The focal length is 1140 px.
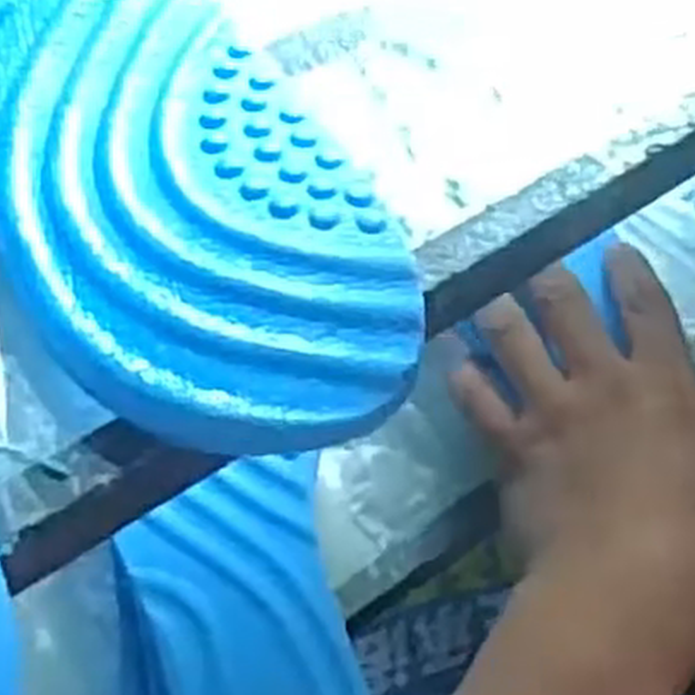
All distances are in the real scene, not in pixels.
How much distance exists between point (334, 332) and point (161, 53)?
0.10 m

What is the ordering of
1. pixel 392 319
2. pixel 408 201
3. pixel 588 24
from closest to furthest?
pixel 392 319 → pixel 408 201 → pixel 588 24

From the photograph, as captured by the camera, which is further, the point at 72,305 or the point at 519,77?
the point at 519,77

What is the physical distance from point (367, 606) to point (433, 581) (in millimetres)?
27

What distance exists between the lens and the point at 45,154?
290 millimetres

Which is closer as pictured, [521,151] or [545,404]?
[521,151]

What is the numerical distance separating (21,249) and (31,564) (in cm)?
7.4

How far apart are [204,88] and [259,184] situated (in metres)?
0.04

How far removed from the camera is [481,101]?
30.8 cm

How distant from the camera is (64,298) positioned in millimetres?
265

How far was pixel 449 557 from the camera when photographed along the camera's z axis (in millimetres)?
450

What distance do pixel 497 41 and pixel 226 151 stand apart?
0.09m

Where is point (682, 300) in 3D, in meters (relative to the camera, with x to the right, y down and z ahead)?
(0.150, -0.020, 0.502)

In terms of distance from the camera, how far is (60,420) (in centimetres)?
25.8

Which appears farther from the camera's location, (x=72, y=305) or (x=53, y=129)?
(x=53, y=129)

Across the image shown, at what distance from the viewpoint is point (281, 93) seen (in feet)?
0.99

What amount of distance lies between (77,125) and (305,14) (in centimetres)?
7.6

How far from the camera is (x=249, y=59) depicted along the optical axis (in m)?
0.31

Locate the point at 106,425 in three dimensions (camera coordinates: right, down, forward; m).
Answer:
(-0.052, 0.016, 0.257)

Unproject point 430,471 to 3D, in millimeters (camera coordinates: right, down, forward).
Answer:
(33, 49, 461)

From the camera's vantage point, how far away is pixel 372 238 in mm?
269

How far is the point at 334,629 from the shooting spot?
409 millimetres

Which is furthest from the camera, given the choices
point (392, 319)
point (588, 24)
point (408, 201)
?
point (588, 24)
